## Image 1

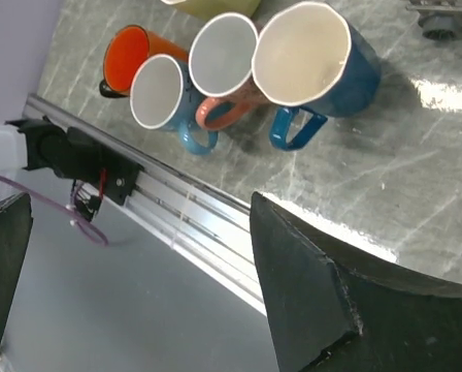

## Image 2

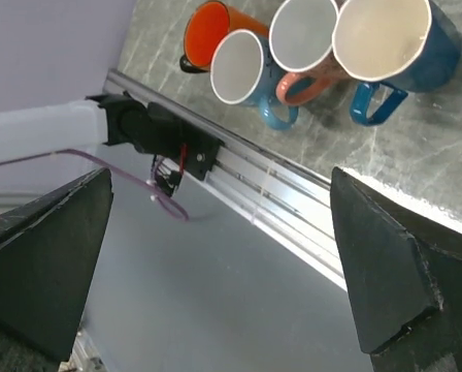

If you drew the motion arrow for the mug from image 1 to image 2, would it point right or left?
right
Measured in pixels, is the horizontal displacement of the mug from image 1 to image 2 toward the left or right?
right
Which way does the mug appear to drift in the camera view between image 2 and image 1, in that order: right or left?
left
